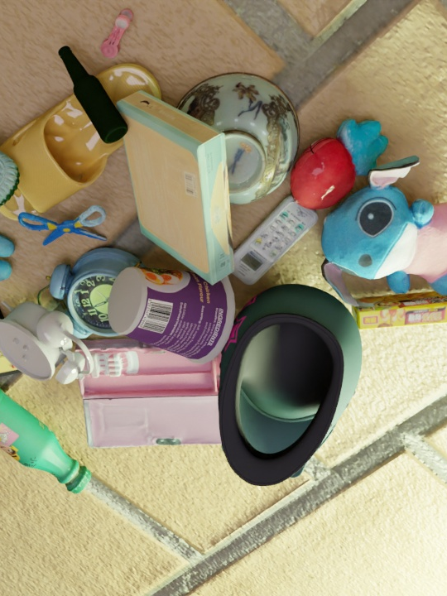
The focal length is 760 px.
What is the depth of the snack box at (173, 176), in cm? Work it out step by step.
Endpoints: (163, 101), (196, 274)
Physical size ≈ 20.3 cm
Apparent size = √((196 - 163)² + (274 - 101)²) = 176 px
Distance from the camera = focal length · physical size / apparent size = 760 · 20.3 / 176 = 87.7 cm
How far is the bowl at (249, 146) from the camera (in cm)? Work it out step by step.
Endpoints: (208, 78), (271, 192)
Physical size ≈ 15.2 cm
Apparent size = √((271 - 208)² + (192 - 78)²) = 130 px
Distance from the camera = focal length · physical size / apparent size = 760 · 15.2 / 130 = 88.9 cm
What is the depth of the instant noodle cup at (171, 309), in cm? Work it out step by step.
Endpoints: (108, 314), (234, 314)
Physical size ≈ 15.7 cm
Apparent size = 234 - 108 = 126 px
Distance from the camera = focal length · physical size / apparent size = 760 · 15.7 / 126 = 94.7 cm
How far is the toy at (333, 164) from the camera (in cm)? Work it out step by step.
Endpoints: (376, 120), (295, 201)
Physical size ≈ 13.7 cm
Apparent size = √((376 - 295)² + (201 - 120)²) = 115 px
Distance from the camera = focal length · physical size / apparent size = 760 · 13.7 / 115 = 90.5 cm
